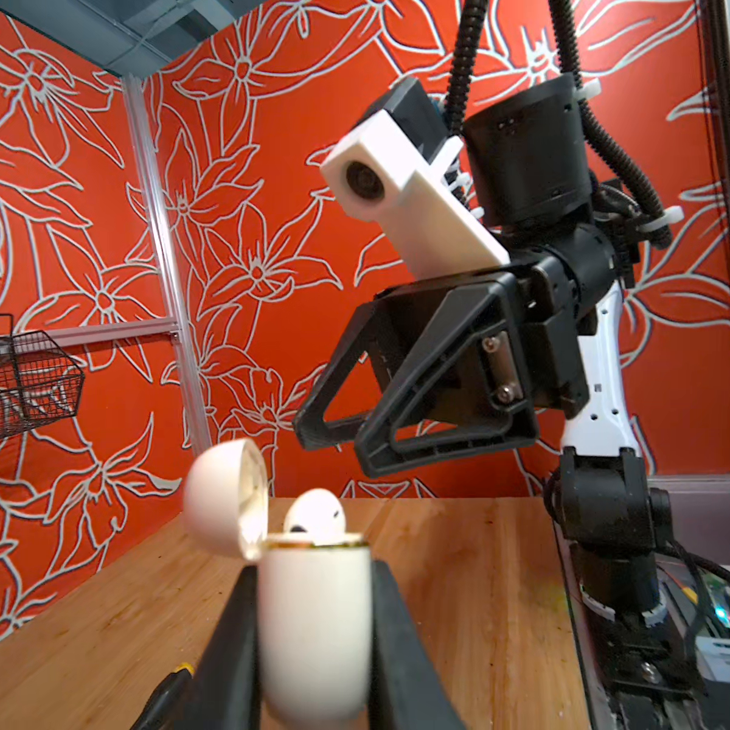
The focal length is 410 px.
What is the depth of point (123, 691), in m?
0.44
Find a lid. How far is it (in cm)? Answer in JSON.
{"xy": [225, 490], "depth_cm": 7.7}
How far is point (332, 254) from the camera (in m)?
0.83
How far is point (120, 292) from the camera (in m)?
0.88
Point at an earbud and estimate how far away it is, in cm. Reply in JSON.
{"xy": [314, 515], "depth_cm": 7.9}
